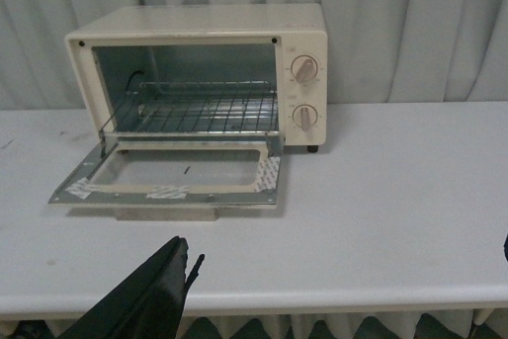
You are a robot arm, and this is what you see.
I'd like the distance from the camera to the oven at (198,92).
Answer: ~754 millimetres
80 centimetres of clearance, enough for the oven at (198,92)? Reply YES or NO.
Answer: YES
